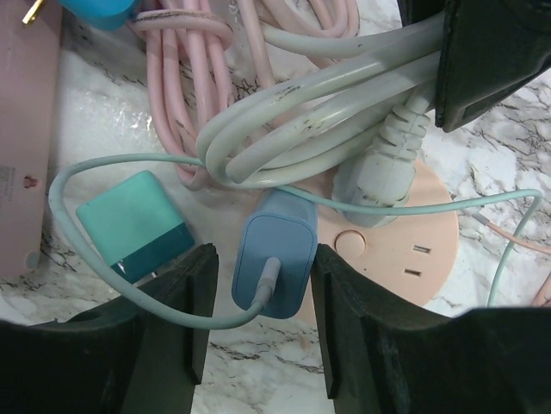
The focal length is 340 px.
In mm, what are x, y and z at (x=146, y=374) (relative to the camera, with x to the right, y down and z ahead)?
(-27, 34, 68)

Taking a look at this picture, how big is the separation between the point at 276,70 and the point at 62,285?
17.0cm

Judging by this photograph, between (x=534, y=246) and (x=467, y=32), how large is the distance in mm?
236

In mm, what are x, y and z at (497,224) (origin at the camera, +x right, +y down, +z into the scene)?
(155, 11, 237)

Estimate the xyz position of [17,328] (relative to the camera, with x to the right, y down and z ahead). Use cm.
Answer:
(-3.0, 1.4, 3.9)

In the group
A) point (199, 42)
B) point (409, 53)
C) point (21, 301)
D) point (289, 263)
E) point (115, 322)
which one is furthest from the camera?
point (21, 301)

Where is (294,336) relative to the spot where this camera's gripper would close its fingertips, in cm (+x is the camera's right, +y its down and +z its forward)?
(1.6, 5.8, 5.6)

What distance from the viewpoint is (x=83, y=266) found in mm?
179

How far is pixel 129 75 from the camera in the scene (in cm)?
18.4

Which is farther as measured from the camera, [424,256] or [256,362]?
[256,362]

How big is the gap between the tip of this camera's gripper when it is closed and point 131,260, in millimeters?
64

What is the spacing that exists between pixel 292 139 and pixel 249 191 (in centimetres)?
10.1

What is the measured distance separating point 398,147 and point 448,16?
0.152 ft

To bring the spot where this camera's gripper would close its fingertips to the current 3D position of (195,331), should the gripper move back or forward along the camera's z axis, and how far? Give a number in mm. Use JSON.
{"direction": "back", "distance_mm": 42}

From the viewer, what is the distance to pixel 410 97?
109 mm

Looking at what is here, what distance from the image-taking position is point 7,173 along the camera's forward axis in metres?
0.143

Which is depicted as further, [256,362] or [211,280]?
[256,362]

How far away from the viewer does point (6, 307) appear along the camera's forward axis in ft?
0.563

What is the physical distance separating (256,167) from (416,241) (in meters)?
0.092

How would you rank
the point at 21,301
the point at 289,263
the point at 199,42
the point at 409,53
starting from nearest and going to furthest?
the point at 409,53
the point at 289,263
the point at 199,42
the point at 21,301

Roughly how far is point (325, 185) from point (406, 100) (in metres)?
0.055

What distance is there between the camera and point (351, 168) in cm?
13.4

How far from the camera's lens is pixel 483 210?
234mm

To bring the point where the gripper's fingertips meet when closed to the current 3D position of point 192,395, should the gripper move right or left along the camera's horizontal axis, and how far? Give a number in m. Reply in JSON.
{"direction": "left", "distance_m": 0.020}

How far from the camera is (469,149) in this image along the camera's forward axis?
23.2cm

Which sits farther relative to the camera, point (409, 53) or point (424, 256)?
point (424, 256)

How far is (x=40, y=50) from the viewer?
15.3 centimetres
